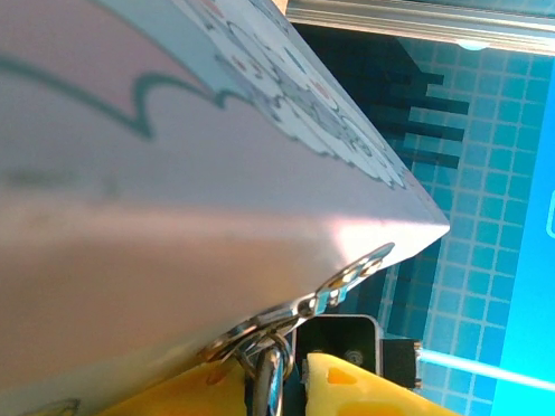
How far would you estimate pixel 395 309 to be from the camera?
25.70 inches

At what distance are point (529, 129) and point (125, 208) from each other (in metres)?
0.749

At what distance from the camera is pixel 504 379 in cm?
61.8

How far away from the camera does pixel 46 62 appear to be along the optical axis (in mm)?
38

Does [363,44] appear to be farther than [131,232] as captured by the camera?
Yes

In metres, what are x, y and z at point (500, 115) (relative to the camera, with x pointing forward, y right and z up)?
(0.672, 0.341, 0.141)

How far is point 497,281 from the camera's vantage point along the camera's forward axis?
639 millimetres

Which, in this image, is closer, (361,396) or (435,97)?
(361,396)

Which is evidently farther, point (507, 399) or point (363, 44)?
point (363, 44)

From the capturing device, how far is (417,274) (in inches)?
25.80

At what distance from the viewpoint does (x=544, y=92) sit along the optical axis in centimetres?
66.7

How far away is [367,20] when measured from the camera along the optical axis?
0.700 m

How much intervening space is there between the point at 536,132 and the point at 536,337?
11.91 inches

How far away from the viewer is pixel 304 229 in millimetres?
60

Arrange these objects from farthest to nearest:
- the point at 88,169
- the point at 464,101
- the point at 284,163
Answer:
the point at 464,101, the point at 284,163, the point at 88,169

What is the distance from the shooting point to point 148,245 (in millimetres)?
41

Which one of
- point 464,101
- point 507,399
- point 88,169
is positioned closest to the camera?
point 88,169

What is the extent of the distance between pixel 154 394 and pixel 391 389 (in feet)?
0.131

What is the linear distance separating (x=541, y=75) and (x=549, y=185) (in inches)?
6.70

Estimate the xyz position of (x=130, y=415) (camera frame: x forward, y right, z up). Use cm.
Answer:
(6.5, -2.2, -3.2)

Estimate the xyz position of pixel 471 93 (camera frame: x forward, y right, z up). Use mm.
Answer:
(682, 301, 178)
